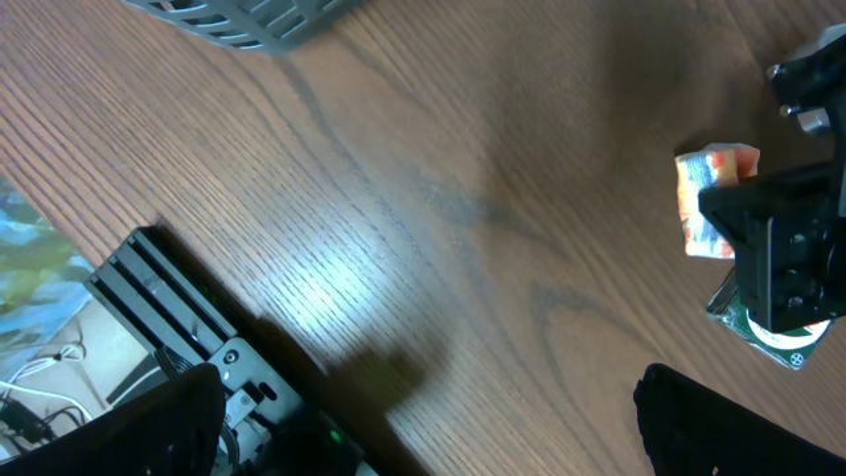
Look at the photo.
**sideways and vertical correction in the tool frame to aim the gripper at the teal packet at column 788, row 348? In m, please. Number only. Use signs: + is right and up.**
+0.243, -0.119

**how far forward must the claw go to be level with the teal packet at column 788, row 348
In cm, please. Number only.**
15.3

